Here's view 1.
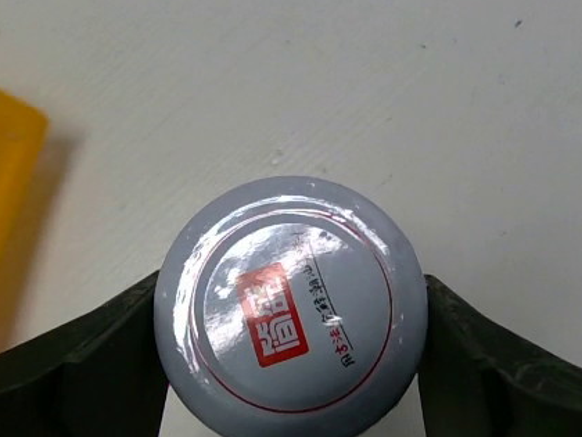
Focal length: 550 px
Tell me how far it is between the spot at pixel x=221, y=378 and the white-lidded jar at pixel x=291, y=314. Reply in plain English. Looks like 20 millimetres.
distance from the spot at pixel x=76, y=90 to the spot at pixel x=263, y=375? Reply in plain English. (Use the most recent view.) Approximately 209 millimetres.
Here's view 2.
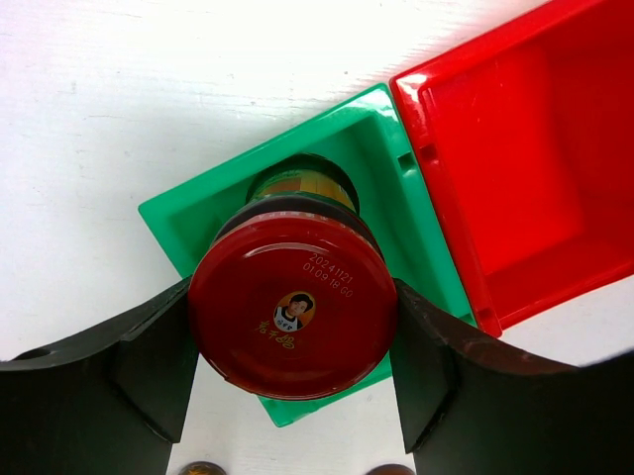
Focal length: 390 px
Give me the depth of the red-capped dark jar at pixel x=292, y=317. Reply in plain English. It's 117 millimetres away.
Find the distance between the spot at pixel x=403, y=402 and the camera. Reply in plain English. 122 millimetres or so.
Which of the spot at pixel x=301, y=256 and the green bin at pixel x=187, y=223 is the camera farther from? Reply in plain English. The green bin at pixel x=187, y=223, I'd say.
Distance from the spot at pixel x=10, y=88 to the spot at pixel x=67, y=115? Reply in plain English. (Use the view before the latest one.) It comes to 33 millimetres.
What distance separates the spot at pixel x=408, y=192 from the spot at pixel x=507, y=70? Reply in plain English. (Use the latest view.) My estimate is 122 millimetres.
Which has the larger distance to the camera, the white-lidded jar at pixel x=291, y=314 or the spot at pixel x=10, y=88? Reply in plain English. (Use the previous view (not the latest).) The spot at pixel x=10, y=88 is deeper.
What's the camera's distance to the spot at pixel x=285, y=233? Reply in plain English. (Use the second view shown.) It's roughly 109 millimetres from the lens.
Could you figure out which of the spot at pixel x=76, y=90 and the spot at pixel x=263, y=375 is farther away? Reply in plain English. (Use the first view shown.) The spot at pixel x=76, y=90, I'd say.
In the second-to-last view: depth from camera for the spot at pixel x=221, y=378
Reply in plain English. The camera is 115 millimetres from the spot at pixel x=221, y=378.
